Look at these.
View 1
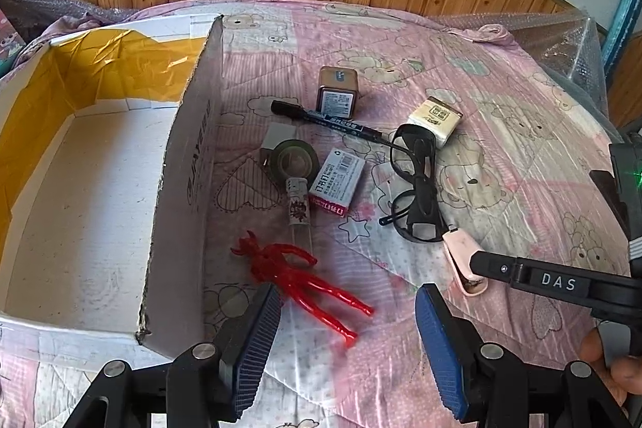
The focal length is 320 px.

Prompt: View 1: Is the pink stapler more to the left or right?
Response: right

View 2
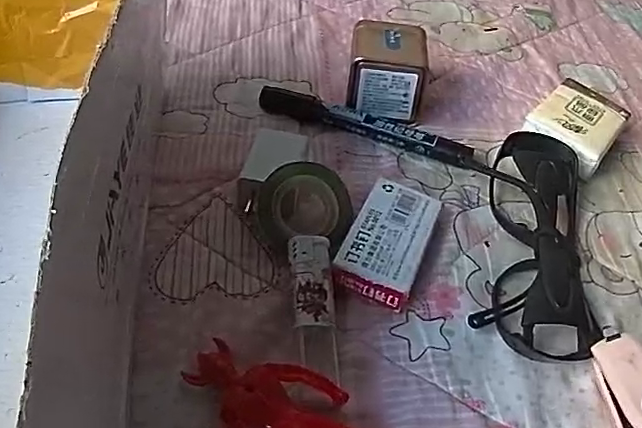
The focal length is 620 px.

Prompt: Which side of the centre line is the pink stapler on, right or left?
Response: right

